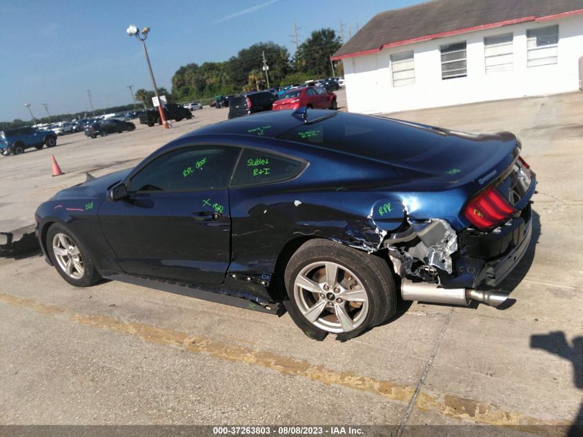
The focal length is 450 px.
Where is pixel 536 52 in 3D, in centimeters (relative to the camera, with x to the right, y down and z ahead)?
(926, -629, 1694)

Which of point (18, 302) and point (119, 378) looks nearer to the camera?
point (119, 378)

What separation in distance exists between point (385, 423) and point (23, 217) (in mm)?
9286

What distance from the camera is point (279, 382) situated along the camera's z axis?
9.90 ft

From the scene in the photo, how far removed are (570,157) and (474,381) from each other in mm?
6041

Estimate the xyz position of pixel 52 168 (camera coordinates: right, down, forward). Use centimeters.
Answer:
(-884, -184, 1658)

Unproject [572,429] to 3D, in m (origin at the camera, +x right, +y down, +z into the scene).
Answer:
(1.44, 1.07, 2.29)

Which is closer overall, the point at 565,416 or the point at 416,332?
the point at 565,416

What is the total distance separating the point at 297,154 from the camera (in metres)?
3.30

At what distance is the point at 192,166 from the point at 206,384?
1.78 meters

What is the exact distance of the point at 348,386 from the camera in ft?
9.45

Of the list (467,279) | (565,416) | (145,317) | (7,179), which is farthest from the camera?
(7,179)

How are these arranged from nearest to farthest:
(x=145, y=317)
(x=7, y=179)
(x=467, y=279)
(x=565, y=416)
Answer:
(x=565, y=416), (x=467, y=279), (x=145, y=317), (x=7, y=179)

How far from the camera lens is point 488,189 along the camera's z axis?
2.95m

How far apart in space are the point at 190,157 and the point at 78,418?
211 centimetres

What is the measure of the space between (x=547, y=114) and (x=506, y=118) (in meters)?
1.01

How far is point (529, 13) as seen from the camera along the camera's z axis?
1639cm

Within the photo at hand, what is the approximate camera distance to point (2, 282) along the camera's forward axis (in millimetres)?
5688

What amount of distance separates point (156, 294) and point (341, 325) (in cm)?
222

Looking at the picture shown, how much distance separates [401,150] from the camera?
3.32 m

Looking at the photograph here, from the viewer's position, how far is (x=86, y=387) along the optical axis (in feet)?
10.7

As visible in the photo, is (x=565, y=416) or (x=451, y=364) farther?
(x=451, y=364)

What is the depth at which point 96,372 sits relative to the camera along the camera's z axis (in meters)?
3.42
